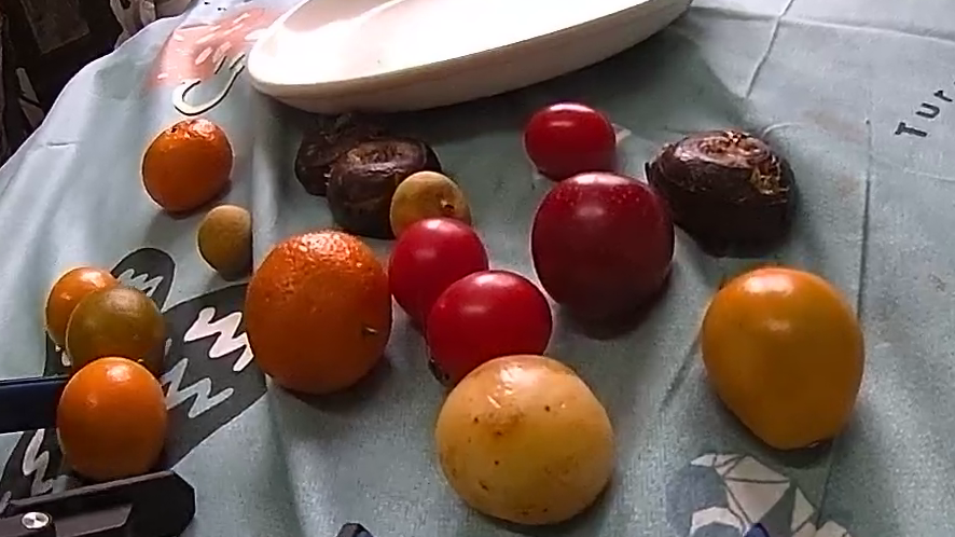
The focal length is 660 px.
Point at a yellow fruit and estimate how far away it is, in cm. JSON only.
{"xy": [525, 436], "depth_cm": 12.9}
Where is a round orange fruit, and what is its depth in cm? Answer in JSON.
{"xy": [190, 159], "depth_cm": 26.0}
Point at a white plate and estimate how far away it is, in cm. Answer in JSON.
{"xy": [525, 3], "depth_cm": 33.9}
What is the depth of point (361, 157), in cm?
23.1
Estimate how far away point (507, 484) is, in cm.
13.1
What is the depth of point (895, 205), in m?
0.18
